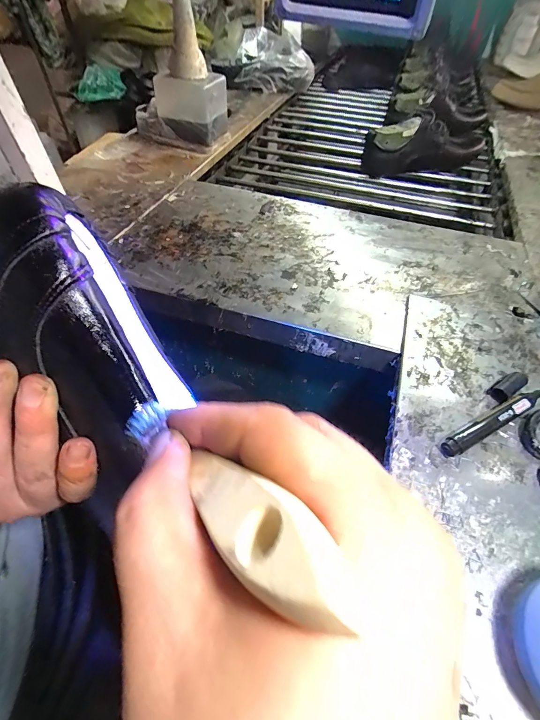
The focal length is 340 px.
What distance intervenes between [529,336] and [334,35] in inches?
77.46

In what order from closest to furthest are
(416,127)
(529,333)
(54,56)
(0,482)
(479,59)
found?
(0,482) → (529,333) → (416,127) → (479,59) → (54,56)

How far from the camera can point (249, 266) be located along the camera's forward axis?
46.9cm

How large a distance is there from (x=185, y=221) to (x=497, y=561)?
0.56m

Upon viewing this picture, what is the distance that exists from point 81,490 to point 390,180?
819mm

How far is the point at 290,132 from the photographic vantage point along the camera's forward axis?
0.95 m

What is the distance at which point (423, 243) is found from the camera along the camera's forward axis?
1.695 feet

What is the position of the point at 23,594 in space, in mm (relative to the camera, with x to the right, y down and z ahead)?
(-204, 193, 279)

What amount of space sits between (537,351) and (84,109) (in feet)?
8.59

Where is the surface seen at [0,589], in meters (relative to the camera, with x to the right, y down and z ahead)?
(-0.215, 0.183, 0.270)

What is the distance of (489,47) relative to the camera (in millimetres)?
1292

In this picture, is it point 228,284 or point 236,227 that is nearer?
point 228,284

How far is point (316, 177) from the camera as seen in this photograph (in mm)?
821

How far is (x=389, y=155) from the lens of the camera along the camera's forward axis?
0.77m

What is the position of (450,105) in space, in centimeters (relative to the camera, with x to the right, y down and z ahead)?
(44.6, -63.1, 83.8)

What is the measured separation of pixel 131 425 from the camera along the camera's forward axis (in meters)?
0.17

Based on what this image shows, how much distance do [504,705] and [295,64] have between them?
1.38m

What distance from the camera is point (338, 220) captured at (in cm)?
55.8

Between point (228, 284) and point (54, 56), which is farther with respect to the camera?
point (54, 56)

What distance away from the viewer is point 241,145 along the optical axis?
879 millimetres

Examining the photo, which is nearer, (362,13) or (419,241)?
(362,13)

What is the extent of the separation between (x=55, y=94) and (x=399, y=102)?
2140 millimetres

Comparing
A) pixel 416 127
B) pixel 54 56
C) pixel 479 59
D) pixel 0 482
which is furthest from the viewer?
pixel 54 56
